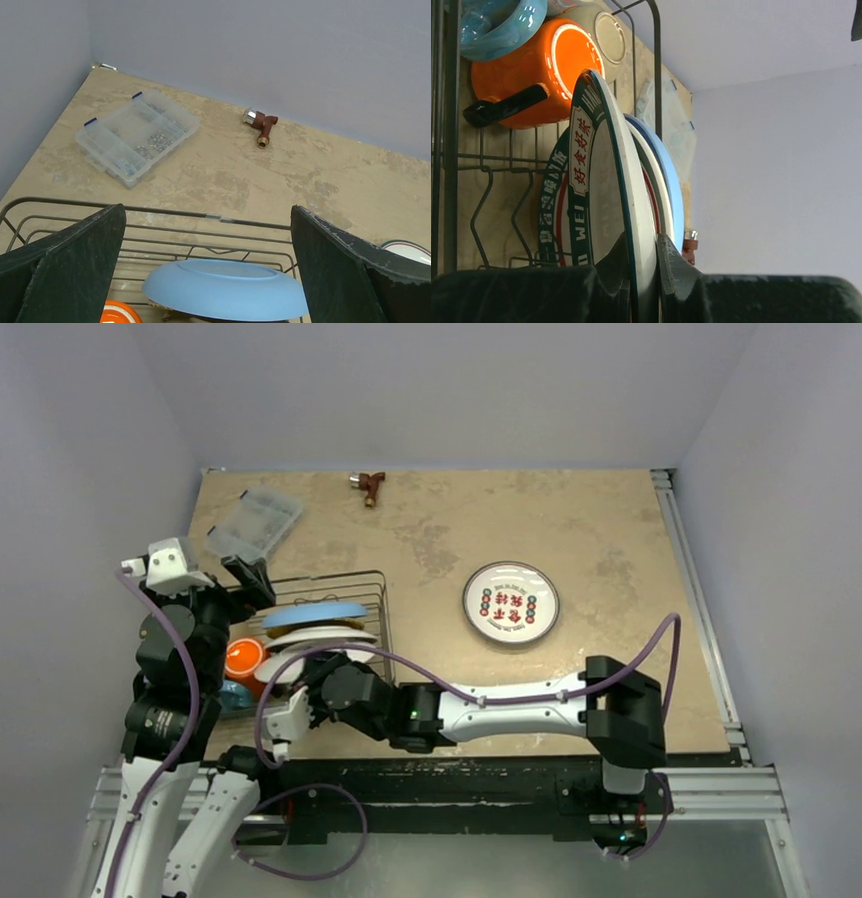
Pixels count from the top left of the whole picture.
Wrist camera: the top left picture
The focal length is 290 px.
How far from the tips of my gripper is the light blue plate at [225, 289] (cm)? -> 16.0
